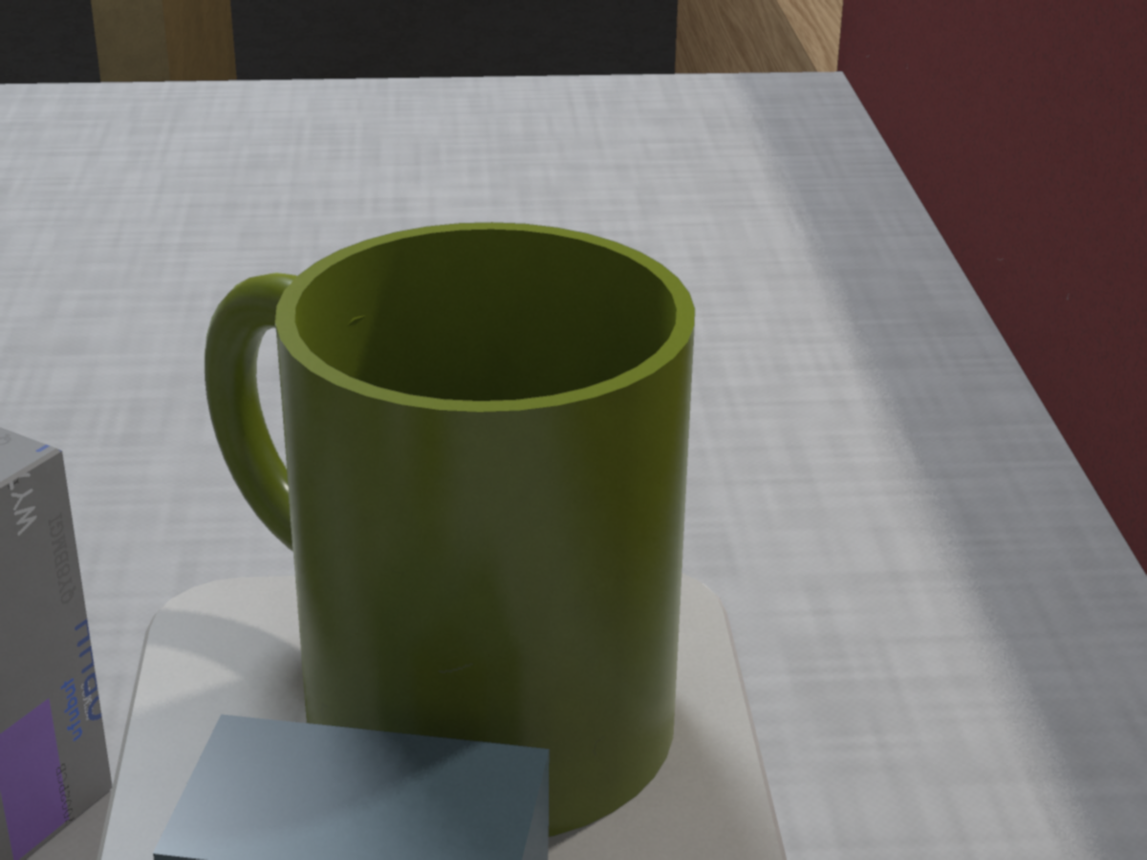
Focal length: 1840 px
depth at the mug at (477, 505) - 0.273 m.
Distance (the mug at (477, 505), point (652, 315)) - 0.055 m.
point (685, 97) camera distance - 0.860 m.
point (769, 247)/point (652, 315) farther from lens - Point (769, 247).
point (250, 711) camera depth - 0.336 m.
